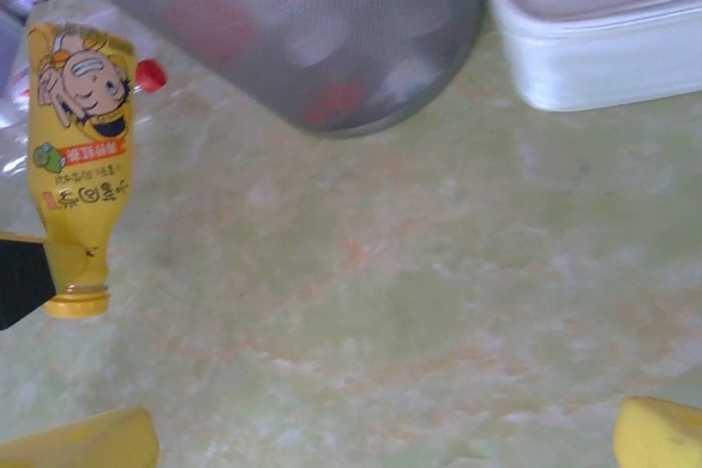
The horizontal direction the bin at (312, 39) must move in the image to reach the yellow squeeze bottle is left.
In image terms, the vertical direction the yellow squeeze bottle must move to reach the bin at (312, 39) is up.
